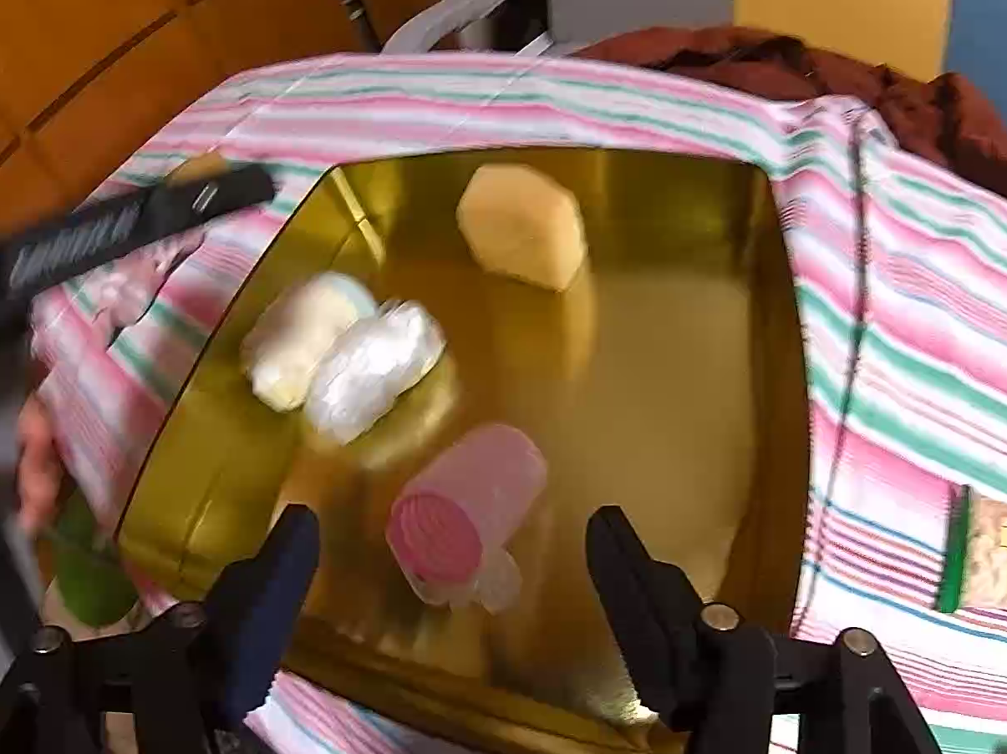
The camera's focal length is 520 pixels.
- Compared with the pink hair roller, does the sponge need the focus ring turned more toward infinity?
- yes
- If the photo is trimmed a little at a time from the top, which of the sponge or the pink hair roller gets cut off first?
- the sponge
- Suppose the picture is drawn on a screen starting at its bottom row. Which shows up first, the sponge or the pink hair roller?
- the pink hair roller
